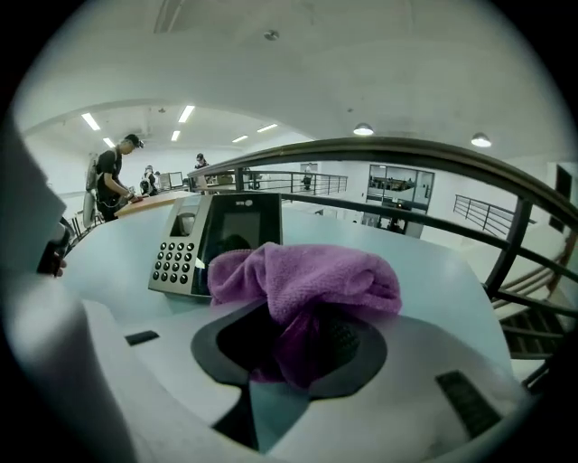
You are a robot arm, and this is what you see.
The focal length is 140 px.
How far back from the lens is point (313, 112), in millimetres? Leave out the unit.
2920
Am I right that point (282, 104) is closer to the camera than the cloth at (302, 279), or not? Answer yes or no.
no
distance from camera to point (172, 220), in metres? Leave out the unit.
0.143
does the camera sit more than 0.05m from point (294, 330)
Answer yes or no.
yes
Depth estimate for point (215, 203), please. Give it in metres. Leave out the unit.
0.162
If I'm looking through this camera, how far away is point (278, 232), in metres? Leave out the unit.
0.152
